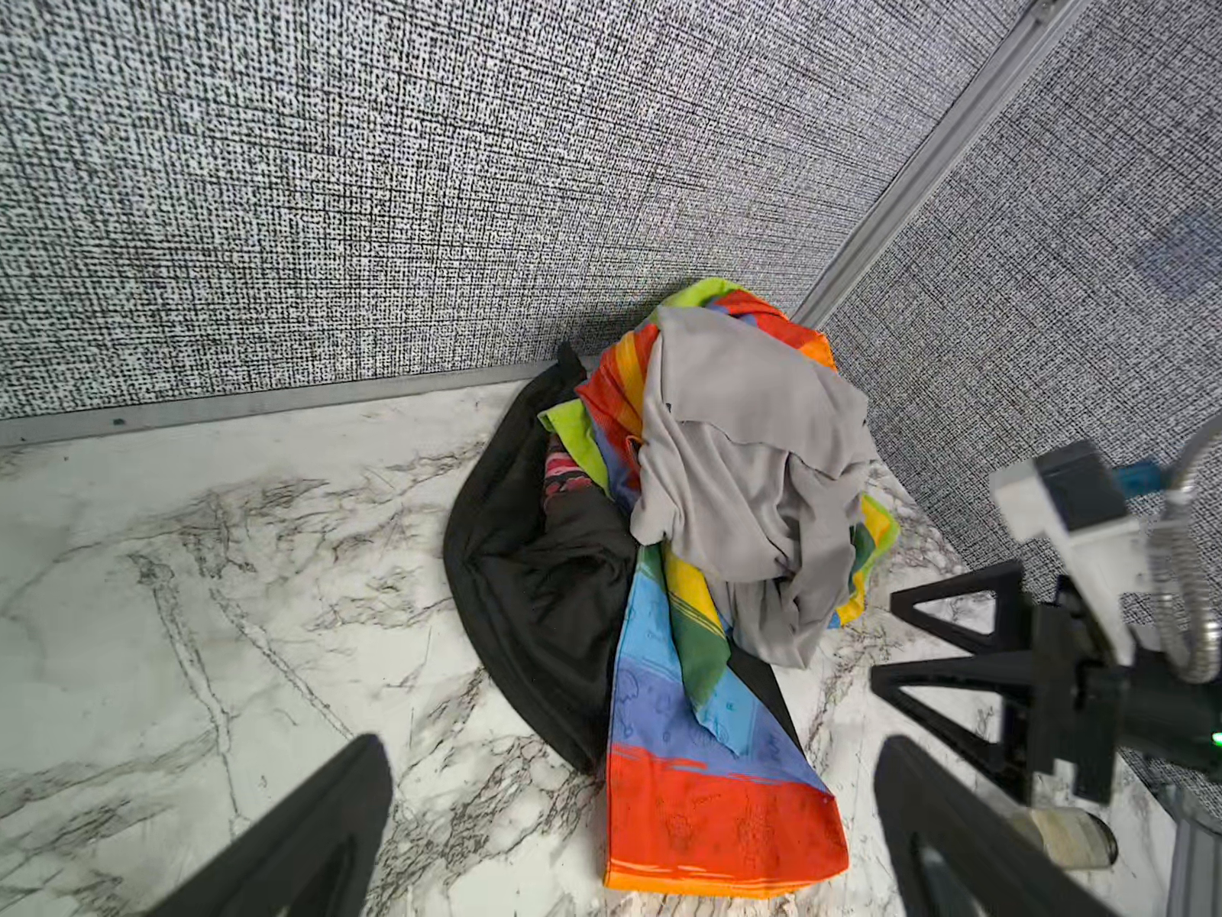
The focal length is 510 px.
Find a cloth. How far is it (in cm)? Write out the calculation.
Position in the image: (755, 472)
Edges: (723, 610), (775, 340)
Size in pixels = √((775 − 723)² + (610 − 340)²) = 275 px
Real size ≈ 21.1 cm
Depth = focal length × real size ÷ size in pixels = 510 × 21.1 ÷ 275 = 39.1 cm
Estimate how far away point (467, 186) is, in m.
0.388
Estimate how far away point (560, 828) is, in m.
0.312
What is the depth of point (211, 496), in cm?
32.8
